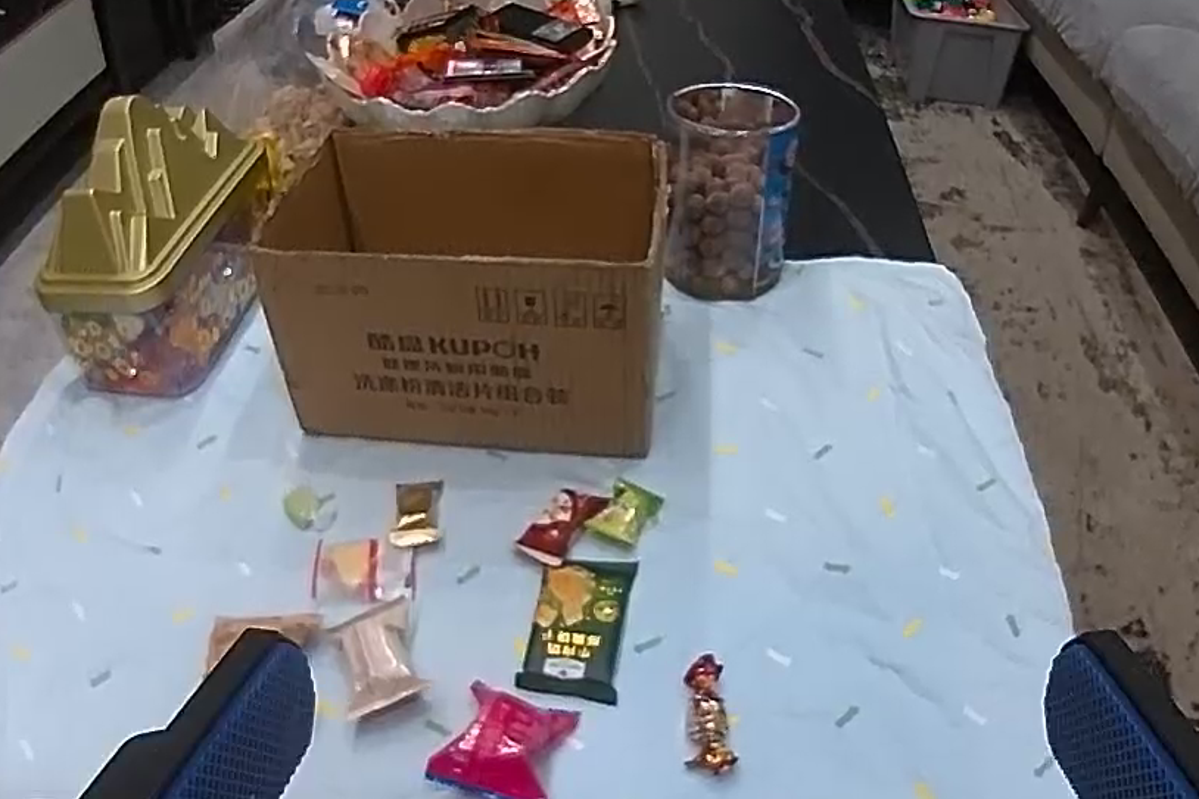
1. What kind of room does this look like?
A living room
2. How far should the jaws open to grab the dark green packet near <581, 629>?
It's about 1.9 inches across.
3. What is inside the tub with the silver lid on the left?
The lid of the container on the left is gold, not silver, and small colourful pieces can be seen inside it.
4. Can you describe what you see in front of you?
An open cardboard box stands on a pale blue cloth, with a number of small wrapped snacks scattered in front of it. A container with a gold lid is to its left and a clear tub of round brown balls is to its right. Behind the box is a bowl full of wrapped items, and part of a grey sofa shows at the right.
